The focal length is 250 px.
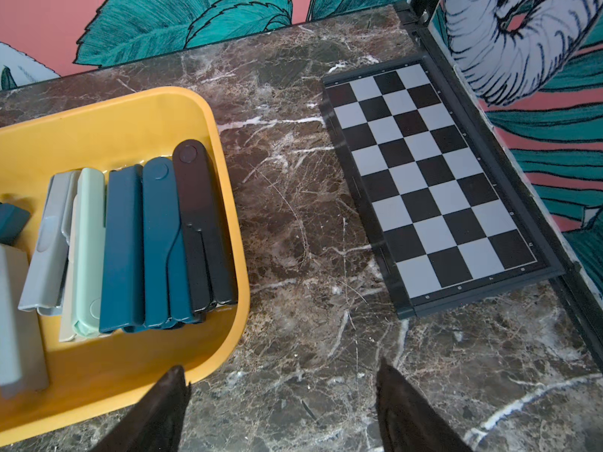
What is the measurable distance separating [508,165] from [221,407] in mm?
434

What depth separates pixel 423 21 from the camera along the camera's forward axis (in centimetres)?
44.2

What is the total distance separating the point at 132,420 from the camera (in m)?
0.06

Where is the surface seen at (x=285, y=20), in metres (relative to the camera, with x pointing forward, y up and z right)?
(0.412, 0.307, -0.028)

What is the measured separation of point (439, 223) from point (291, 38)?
31.9 cm

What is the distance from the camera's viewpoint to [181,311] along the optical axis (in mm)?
188

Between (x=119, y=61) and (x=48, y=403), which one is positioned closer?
(x=48, y=403)

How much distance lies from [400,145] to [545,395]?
23.3 cm

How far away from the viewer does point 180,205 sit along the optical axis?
0.21 meters

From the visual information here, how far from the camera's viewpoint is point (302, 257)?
0.854ft

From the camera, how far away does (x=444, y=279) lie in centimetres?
22.0

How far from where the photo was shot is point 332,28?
384mm

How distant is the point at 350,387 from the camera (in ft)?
0.73

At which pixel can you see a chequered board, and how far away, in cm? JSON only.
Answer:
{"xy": [429, 185], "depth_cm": 25.1}

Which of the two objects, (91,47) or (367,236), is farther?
(91,47)

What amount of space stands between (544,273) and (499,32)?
301mm

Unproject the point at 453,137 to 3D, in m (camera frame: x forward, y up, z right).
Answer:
(0.271, 0.082, 0.149)

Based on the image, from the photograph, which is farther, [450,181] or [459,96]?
[459,96]
